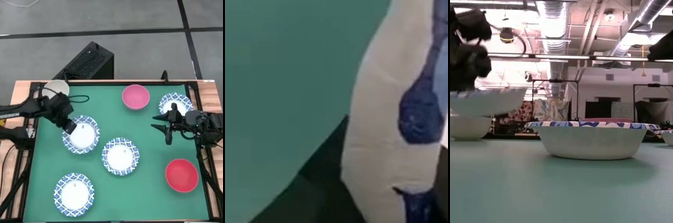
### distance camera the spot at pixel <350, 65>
approx. 8 inches

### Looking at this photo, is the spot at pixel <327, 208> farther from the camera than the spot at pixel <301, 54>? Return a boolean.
false

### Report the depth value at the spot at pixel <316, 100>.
approx. 8 inches

